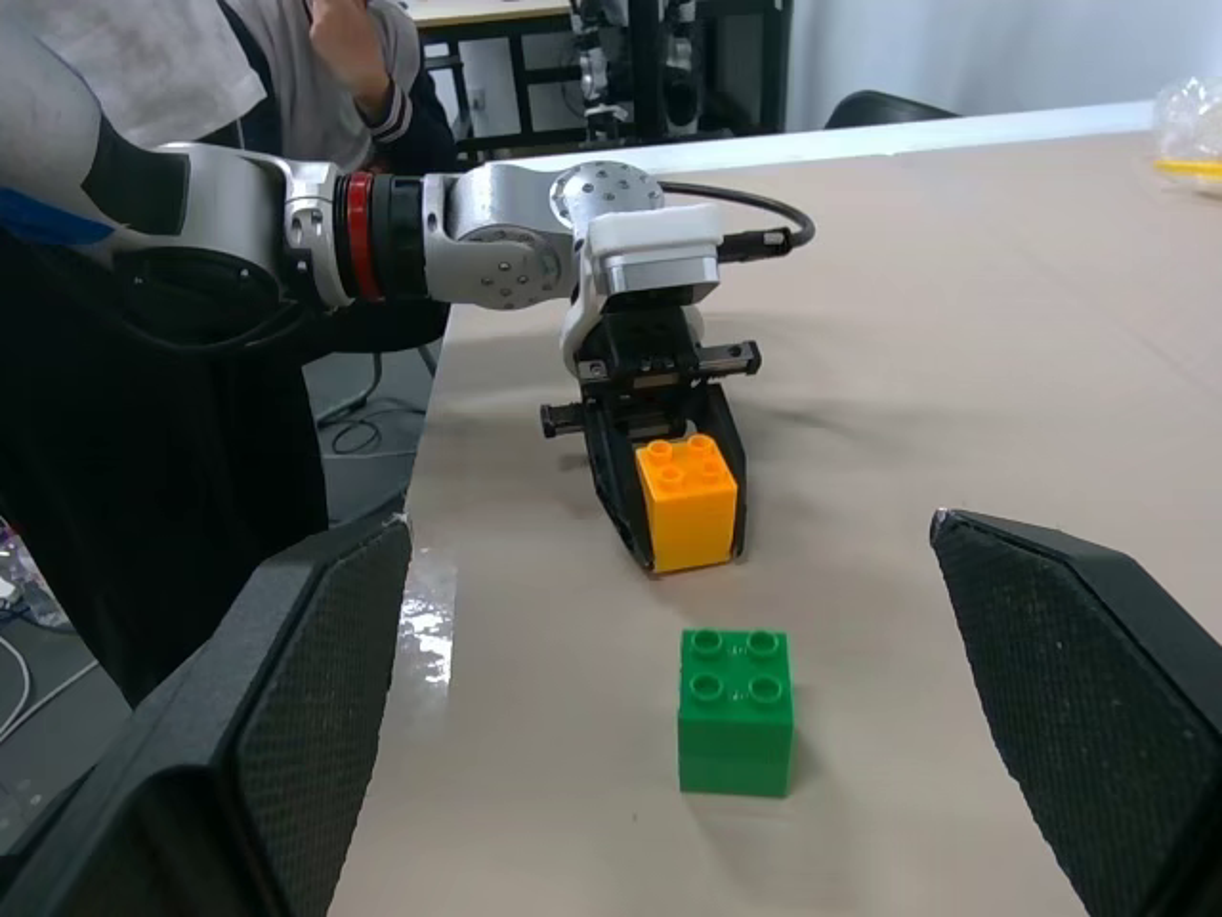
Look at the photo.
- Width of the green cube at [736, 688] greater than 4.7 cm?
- No.
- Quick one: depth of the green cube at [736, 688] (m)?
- 0.204 m.
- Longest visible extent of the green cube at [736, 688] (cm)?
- 4.6 cm.
